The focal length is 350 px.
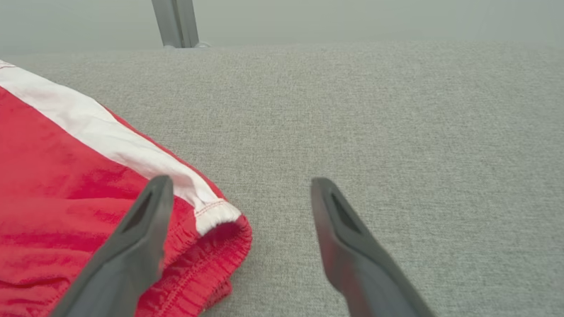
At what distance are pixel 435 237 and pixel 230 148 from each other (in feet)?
0.454

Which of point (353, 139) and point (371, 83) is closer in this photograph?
point (353, 139)

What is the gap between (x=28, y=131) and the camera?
9.07 inches

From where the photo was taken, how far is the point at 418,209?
0.218 metres

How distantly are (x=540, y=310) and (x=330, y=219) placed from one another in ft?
0.491

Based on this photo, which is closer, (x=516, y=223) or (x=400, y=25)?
(x=516, y=223)

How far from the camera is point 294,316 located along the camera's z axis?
0.171 meters

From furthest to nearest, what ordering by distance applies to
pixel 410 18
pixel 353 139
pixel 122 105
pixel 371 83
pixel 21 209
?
pixel 410 18 > pixel 371 83 > pixel 122 105 > pixel 353 139 > pixel 21 209

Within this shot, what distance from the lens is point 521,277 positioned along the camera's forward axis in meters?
0.191

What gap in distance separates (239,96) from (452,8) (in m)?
0.531

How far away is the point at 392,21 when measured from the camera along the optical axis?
671 mm

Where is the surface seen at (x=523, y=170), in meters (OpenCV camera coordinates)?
(0.153, 0.008, 0.245)

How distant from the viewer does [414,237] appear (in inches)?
8.05

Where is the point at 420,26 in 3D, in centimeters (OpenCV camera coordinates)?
(25.1, -24.2, 67.8)

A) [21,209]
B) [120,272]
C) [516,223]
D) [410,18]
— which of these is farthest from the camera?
[410,18]

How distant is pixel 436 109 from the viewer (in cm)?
29.2

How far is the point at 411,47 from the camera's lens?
0.378 meters

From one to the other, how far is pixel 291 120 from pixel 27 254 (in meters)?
0.196

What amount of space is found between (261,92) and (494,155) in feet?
0.581

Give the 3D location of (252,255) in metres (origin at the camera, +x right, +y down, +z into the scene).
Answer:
(-0.016, 0.053, 0.191)

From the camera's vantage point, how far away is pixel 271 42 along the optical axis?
0.687m

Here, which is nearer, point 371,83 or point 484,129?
point 484,129

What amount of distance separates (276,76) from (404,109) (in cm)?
11.5
